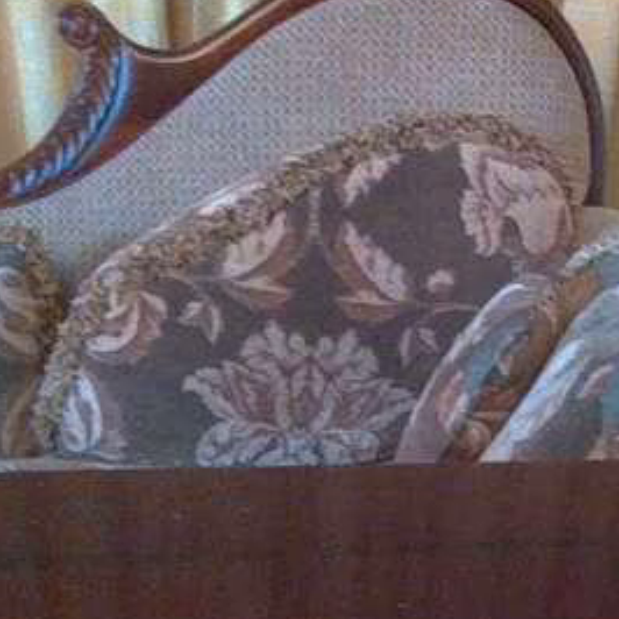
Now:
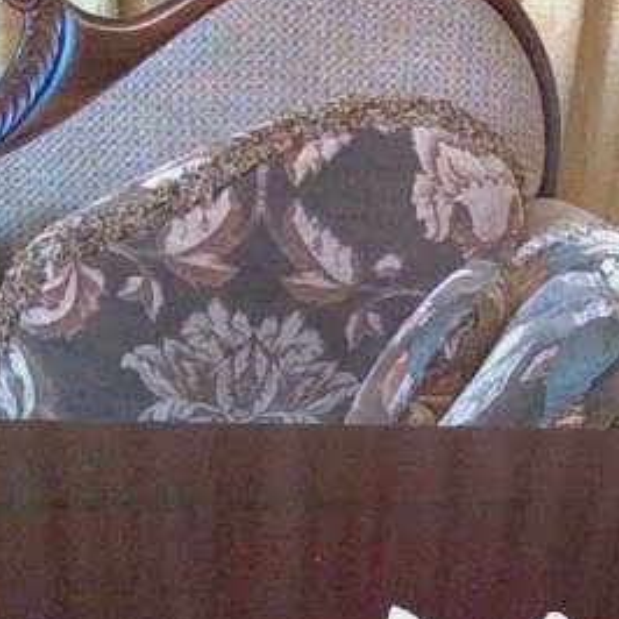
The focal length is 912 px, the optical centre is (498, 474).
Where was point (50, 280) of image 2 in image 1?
[113, 308]
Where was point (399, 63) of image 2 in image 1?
[444, 80]
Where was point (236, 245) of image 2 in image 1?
[291, 267]
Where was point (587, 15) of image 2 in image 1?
out of view
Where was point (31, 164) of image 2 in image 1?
[92, 194]
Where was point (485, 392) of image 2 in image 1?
[541, 408]
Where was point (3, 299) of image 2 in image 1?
[70, 328]
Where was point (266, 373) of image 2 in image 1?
[323, 392]
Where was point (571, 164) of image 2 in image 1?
[616, 169]
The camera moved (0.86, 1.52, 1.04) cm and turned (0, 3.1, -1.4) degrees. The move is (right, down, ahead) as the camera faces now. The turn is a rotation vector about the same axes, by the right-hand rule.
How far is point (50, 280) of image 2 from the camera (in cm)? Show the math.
Match in image 1: (113, 308)
Lens distortion: small
Corrected for the turn = (113, 308) rotated by (0, -3.1, 1.4) degrees = (58, 294)
Parallax in y = 294 - 280 = 14 px
Pixels from centre = 294 - 474 = -180 px
Depth = (focal length × move down - pixels from centre × move ahead) / parallax = (912 × 1.52 - (-180) × 1.04) / 14 = (1386.24 - (-187.2)) / 14 = 1573.44 / 14 = 112.4 cm
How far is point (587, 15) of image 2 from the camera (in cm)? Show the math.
Match in image 1: out of view, so can't triangulate
Depth by eye ≈ 193.1 cm
